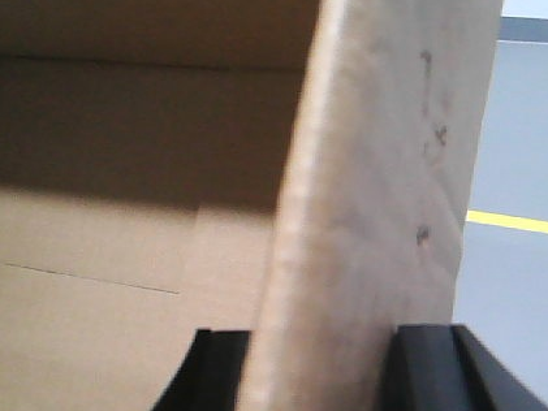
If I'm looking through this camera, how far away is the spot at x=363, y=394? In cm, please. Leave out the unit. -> 9.4
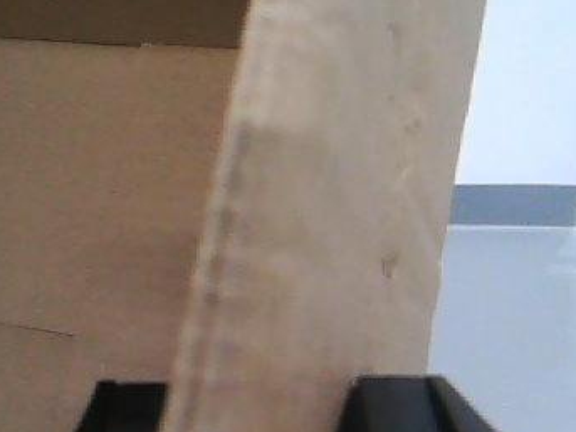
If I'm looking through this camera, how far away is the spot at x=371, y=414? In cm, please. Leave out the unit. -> 9.8
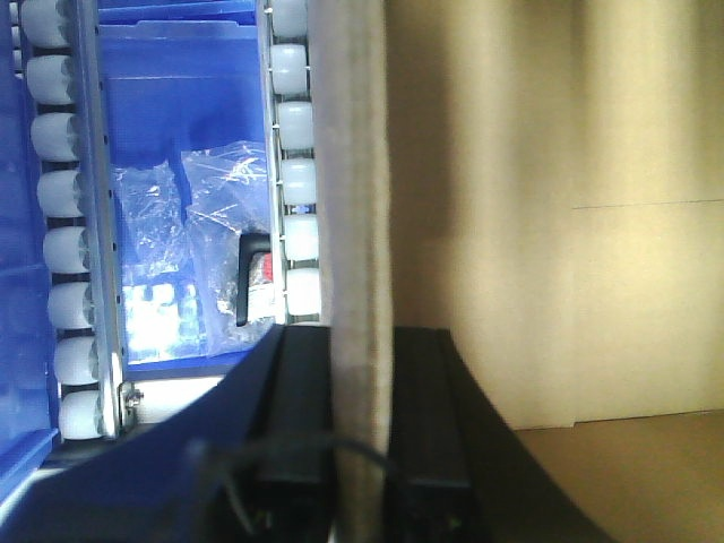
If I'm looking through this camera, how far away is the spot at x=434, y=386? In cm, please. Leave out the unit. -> 9.9
